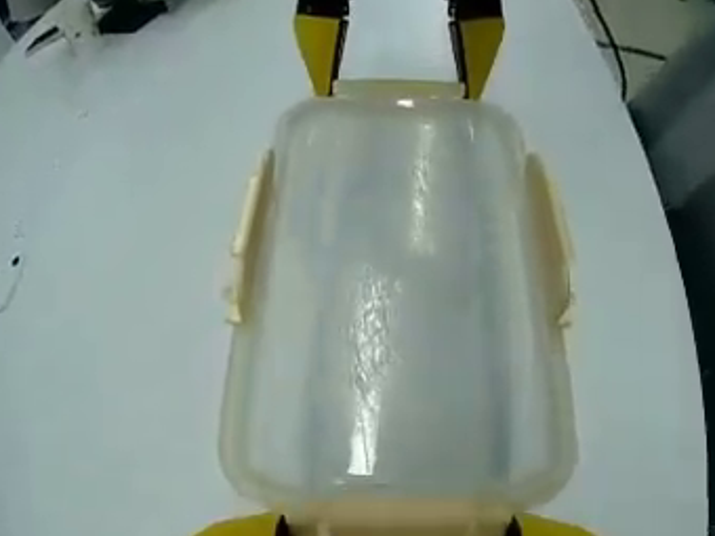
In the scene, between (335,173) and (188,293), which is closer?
(335,173)

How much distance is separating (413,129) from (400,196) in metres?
0.03

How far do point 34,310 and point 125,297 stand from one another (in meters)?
0.11

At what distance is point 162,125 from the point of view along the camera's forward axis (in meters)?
0.41

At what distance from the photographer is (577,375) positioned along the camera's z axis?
24.0 cm

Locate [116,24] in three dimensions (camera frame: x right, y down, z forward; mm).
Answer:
(-419, -425, 599)

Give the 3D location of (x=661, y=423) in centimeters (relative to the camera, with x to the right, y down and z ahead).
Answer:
(18.6, 9.3, 21.5)

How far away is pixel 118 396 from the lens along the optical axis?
27.0 cm

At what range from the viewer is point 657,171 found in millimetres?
356

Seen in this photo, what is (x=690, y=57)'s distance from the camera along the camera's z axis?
0.909 feet

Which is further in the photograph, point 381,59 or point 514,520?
point 381,59

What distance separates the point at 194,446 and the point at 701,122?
46.6 centimetres

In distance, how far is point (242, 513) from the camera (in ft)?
0.73

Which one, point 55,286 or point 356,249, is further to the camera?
point 55,286

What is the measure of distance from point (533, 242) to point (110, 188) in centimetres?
38.7

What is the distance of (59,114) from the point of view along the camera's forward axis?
485mm

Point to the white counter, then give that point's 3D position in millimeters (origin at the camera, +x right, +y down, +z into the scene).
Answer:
(47, 360), at (-255, 67, 293)

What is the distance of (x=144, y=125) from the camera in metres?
0.42
